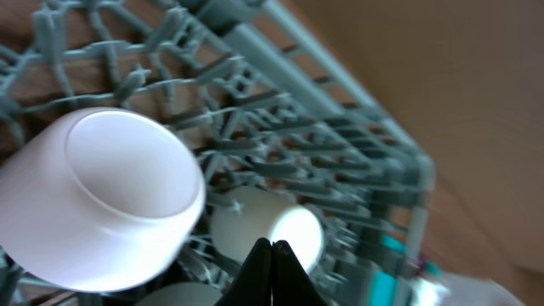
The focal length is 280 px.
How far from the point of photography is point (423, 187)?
38.3cm

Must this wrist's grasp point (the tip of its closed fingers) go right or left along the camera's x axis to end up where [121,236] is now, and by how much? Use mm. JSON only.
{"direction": "left", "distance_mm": 76}

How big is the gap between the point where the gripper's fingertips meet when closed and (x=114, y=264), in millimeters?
97

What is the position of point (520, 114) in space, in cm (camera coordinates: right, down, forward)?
(34.5, -5.5, 38.0)

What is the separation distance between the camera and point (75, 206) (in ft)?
0.428

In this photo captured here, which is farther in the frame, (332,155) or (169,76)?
(332,155)

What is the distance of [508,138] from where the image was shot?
0.433 meters

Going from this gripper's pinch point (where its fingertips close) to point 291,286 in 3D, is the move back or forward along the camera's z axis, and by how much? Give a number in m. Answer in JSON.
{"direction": "back", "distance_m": 0.034}

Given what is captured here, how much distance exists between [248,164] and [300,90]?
0.342 ft

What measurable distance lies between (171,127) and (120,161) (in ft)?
0.343

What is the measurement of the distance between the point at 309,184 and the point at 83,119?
0.771 feet

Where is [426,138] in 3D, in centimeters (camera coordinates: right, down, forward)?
(29.8, -3.0, 53.3)

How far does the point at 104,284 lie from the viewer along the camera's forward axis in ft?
0.477

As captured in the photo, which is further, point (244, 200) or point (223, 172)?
point (223, 172)

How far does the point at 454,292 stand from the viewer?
0.595m

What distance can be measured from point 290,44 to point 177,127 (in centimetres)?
13.2

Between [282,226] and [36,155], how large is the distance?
158mm

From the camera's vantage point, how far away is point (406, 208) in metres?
0.385

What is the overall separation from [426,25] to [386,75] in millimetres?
110

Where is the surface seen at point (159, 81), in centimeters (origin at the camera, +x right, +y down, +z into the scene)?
(-10.6, -6.8, 25.7)

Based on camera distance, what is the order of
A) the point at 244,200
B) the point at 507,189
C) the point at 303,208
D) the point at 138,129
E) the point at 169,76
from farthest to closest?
1. the point at 507,189
2. the point at 169,76
3. the point at 244,200
4. the point at 303,208
5. the point at 138,129

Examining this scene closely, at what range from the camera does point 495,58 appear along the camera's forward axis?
0.326 meters

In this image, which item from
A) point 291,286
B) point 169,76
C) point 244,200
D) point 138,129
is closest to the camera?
point 291,286

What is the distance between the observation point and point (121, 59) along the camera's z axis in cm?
24.2

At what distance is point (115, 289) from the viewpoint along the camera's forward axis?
0.502ft

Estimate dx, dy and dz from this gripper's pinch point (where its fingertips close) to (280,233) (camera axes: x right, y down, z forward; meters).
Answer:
(0.007, 0.028, 0.118)

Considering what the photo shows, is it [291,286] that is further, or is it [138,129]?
[138,129]
